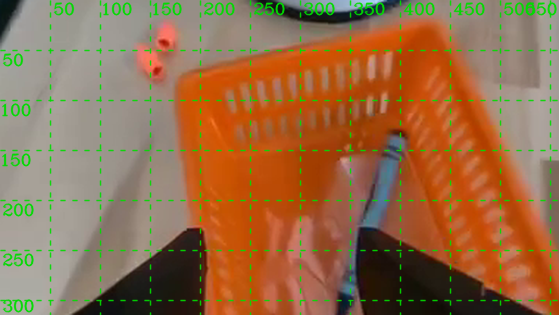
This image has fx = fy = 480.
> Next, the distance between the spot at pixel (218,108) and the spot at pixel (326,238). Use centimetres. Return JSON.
{"result_cm": 7.6}
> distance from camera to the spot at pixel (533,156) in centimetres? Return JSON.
{"result_cm": 23.0}
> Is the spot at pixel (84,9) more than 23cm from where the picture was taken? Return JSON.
{"result": true}
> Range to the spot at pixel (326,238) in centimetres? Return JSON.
{"result_cm": 21.7}
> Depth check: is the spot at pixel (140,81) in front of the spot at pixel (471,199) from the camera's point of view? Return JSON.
{"result": false}
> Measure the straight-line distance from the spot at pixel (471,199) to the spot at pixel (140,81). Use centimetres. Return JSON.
{"result_cm": 18.2}
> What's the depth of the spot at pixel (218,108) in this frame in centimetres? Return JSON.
{"result_cm": 20.9}
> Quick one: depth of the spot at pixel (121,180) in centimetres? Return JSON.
{"result_cm": 24.0}
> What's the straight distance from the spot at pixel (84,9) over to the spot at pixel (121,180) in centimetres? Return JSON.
{"result_cm": 12.7}
